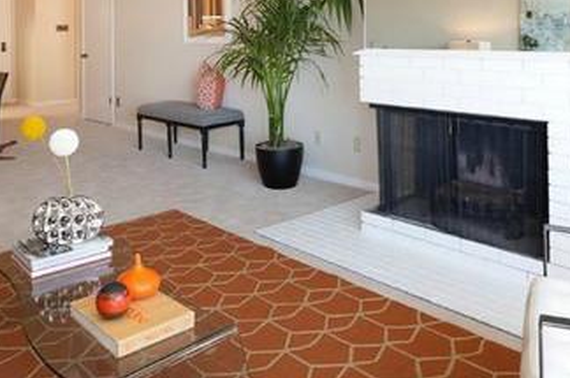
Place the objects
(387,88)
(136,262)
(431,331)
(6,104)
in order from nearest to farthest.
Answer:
1. (136,262)
2. (431,331)
3. (387,88)
4. (6,104)

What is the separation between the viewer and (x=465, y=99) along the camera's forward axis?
147 inches

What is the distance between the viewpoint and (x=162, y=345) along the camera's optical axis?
2.03 m

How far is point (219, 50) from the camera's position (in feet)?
22.2

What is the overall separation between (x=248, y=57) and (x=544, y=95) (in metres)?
2.59

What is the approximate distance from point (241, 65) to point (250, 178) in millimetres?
1002

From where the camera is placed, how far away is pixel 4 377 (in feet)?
8.16

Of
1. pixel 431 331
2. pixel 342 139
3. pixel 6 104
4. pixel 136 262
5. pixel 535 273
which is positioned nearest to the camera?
pixel 136 262

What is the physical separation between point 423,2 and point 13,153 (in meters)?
4.74

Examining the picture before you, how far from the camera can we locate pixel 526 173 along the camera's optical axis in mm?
3606

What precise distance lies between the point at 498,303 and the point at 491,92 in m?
1.13

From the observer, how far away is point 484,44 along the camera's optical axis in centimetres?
369

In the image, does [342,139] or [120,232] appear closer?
[120,232]

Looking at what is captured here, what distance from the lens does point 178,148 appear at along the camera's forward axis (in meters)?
7.21

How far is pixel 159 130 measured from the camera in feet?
26.2

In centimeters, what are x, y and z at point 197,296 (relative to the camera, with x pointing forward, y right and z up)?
(325, -44, -53)

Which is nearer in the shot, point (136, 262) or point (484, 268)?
point (136, 262)

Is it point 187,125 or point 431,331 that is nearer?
point 431,331

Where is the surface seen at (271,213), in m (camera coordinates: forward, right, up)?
(4.71, -0.10, -0.17)

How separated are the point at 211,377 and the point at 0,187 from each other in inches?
145

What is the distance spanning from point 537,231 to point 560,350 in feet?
6.17

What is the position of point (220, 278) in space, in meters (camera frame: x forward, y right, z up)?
(3.47, -0.34, -0.47)

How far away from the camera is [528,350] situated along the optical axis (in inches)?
75.2
